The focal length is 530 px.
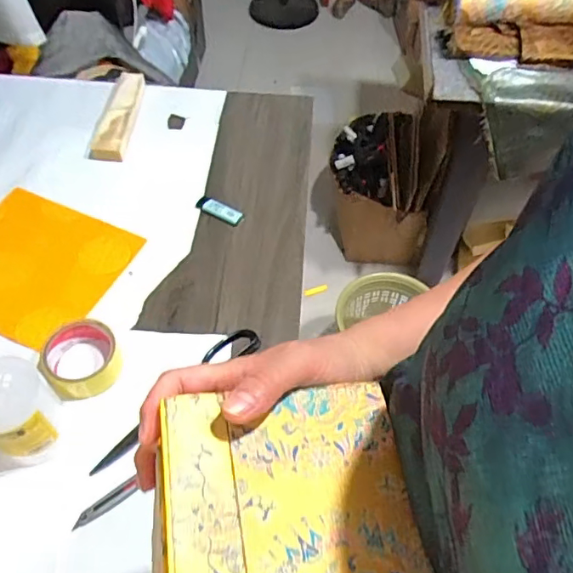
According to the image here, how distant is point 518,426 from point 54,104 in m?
1.136

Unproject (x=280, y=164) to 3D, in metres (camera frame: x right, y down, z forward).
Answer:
(-0.009, -0.206, 0.896)

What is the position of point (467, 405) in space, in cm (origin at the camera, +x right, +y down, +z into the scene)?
(6.2, 4.1, 18.2)

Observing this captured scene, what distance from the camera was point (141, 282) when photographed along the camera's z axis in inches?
29.74

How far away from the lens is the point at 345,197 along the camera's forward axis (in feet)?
5.123

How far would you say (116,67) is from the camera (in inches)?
50.07

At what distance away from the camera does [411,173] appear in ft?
4.635

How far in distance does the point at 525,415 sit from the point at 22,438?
529mm

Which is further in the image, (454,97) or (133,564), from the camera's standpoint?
(454,97)

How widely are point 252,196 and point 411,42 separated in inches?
83.99

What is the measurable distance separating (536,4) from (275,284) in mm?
910

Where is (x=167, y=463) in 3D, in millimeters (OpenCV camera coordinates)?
(-58, 87, 261)

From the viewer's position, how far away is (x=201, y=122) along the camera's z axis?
1072mm

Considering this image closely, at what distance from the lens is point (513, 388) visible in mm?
170

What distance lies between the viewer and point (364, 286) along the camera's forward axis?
132.6 centimetres

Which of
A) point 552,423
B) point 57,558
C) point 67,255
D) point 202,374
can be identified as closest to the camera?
point 552,423

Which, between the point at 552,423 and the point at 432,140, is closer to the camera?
the point at 552,423

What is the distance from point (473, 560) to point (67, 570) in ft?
1.636

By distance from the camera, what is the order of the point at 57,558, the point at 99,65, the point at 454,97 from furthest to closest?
the point at 99,65
the point at 454,97
the point at 57,558

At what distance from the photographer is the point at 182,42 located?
1.692 m

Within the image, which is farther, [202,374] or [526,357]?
[202,374]

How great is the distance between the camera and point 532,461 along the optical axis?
15.8 centimetres

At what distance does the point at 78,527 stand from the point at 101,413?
15.8cm
